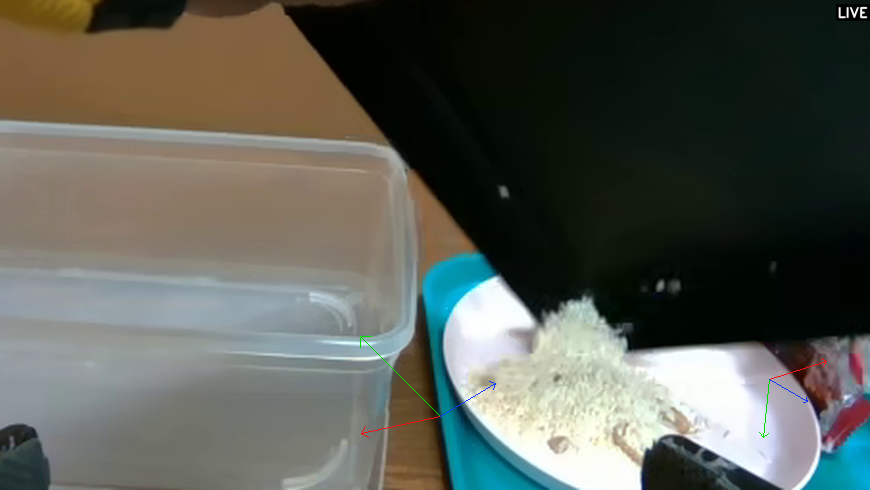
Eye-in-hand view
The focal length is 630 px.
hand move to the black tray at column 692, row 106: 12.1cm to the right, 1.9cm up, 14.6cm forward
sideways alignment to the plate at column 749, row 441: 20.2cm to the right
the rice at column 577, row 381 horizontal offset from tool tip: 12.6cm to the right
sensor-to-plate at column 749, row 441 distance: 31.0cm
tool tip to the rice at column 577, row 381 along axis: 20.2cm
